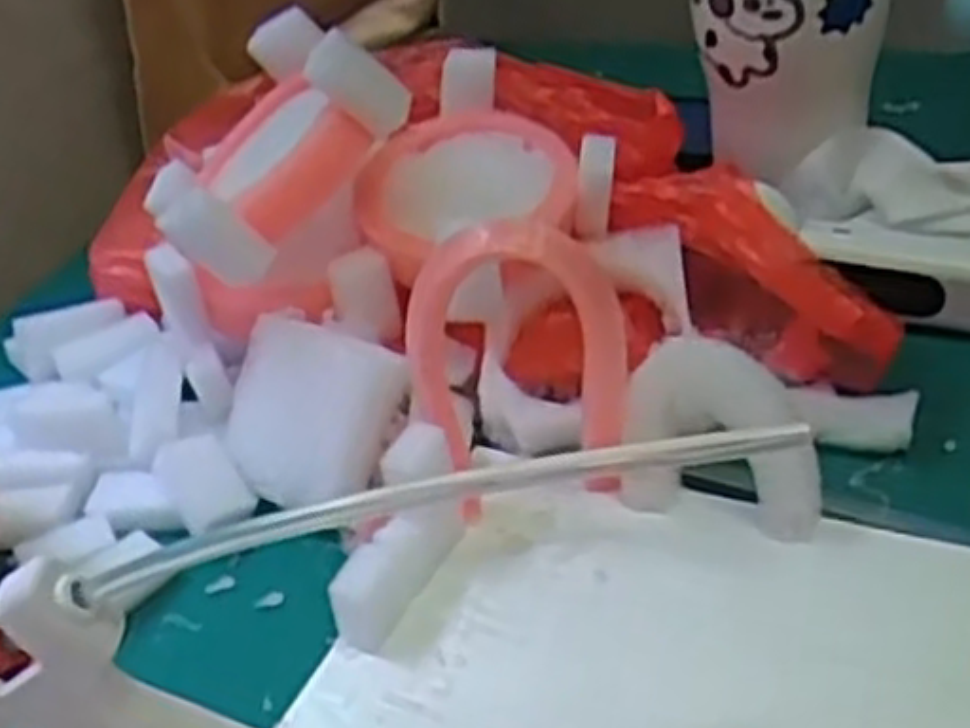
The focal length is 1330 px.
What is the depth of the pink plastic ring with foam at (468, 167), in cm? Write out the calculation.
Endpoints: (393, 274), (558, 135)
Actual span ~ 9.7 cm
Apparent span = sqrt((558 - 393)**2 + (274 - 135)**2) = 216 px
Distance from the camera = focal length * actual span / apparent span = 1330 * 9.7 / 216 = 59.7 cm
